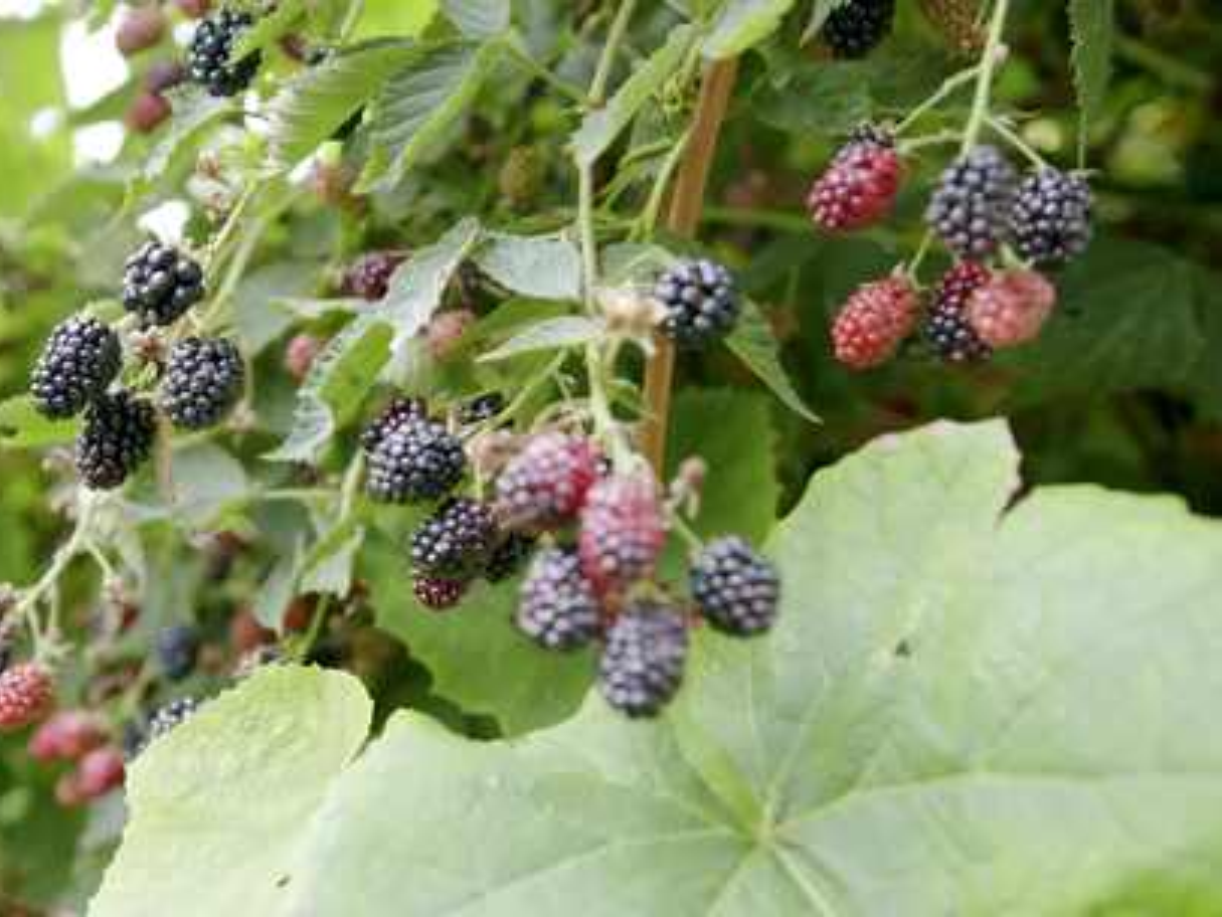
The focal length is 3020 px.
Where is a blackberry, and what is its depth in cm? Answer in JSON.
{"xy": [620, 532], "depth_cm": 56.0}
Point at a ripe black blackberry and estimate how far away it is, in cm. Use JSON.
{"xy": [644, 659], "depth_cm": 55.8}
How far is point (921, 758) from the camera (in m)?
0.628
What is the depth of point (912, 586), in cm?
63.8
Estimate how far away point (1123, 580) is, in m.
0.613
